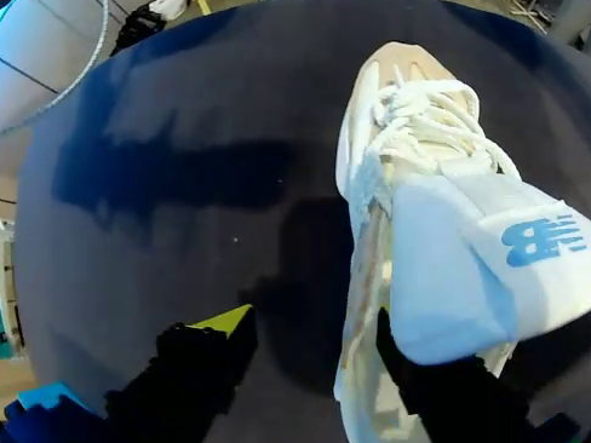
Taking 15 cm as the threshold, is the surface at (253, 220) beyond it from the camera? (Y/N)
Y
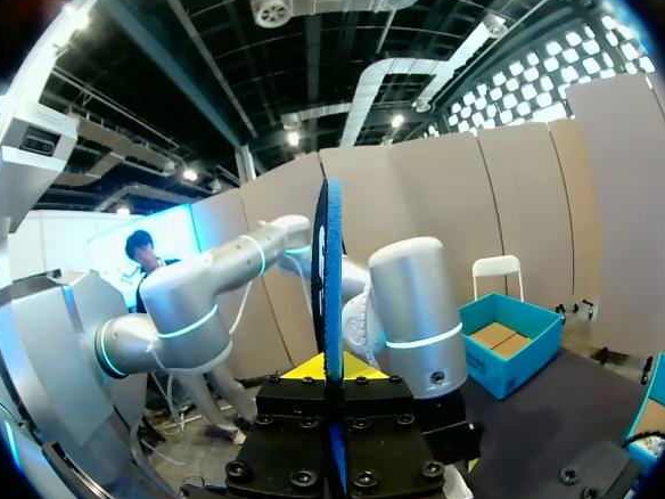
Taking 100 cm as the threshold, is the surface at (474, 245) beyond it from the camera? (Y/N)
Y
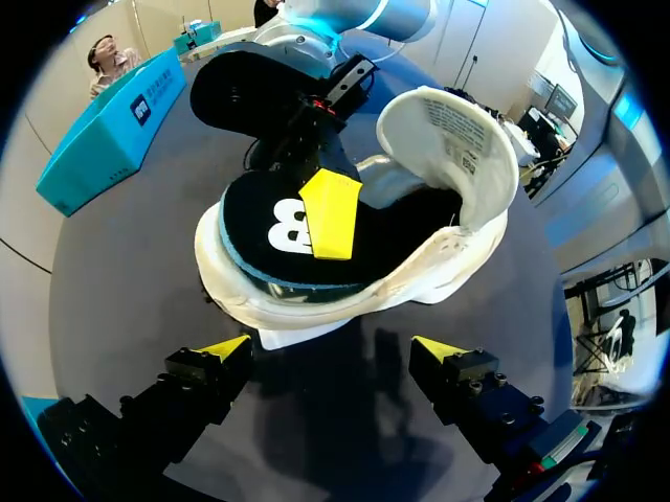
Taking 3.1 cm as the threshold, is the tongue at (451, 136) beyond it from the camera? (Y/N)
Y
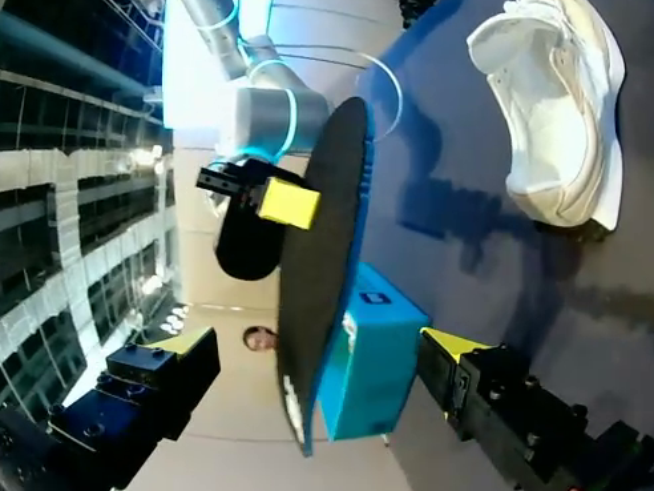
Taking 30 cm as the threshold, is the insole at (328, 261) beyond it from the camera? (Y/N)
N
